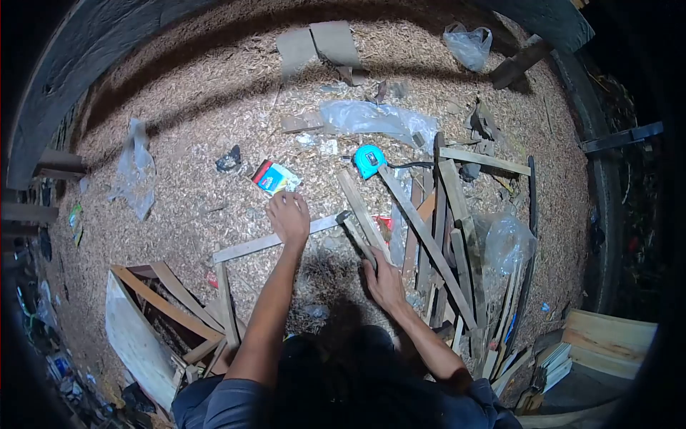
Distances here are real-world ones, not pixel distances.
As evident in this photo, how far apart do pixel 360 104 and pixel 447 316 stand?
0.663m

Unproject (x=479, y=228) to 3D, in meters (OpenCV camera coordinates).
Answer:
(0.376, 0.036, 0.499)

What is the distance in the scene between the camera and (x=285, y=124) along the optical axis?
0.541 m

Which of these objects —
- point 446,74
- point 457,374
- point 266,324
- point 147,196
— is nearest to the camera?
point 266,324

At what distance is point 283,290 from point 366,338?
33.2 centimetres

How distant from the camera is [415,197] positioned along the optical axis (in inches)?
21.87

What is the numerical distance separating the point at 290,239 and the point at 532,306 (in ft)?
3.245

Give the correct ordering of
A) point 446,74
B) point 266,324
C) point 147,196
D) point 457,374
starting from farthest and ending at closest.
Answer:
point 446,74 > point 147,196 > point 457,374 > point 266,324

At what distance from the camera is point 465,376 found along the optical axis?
0.294 metres

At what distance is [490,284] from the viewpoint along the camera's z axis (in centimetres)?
56.3

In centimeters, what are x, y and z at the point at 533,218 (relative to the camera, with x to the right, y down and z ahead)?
(72.9, 1.3, 57.5)

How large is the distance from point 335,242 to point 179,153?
519mm

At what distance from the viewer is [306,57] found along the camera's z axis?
1.626 feet

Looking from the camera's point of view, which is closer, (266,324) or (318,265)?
(266,324)

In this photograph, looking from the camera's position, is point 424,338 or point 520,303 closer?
point 424,338

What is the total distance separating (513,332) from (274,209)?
0.953m

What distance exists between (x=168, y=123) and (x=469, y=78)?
1.021 m

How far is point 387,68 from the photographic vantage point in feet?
1.728

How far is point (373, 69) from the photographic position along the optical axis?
1.740 ft

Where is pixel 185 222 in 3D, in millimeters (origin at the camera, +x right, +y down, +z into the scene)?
(-423, 20, 509)

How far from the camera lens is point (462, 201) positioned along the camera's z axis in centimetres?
49.4

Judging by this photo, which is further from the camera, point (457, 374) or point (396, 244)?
point (396, 244)

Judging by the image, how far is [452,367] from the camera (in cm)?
30.5
